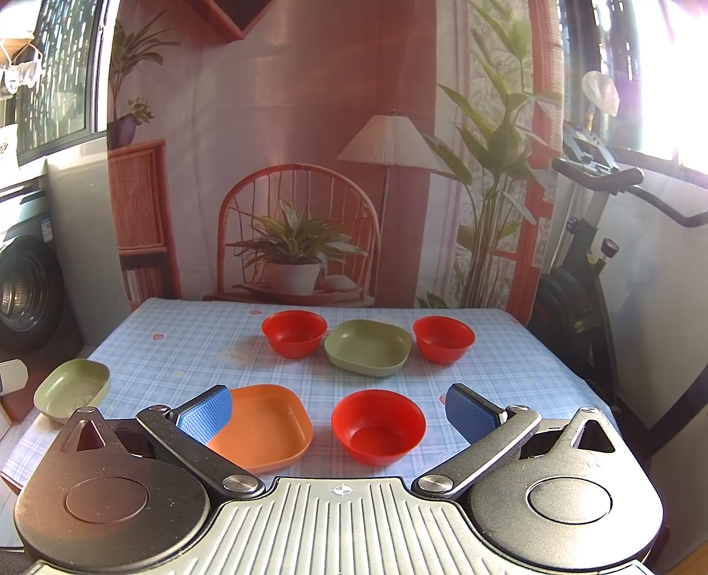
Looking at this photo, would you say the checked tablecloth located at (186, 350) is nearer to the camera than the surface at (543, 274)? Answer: Yes.
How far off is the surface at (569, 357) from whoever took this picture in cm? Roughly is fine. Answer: 83 centimetres.
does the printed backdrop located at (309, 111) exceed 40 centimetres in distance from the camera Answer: Yes.
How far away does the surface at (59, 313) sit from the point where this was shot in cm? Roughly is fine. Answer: 111 centimetres.
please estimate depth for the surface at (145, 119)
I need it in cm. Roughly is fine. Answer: 63 centimetres.
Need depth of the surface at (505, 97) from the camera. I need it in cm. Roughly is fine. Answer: 64 centimetres.
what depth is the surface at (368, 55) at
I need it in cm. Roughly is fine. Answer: 60 centimetres.
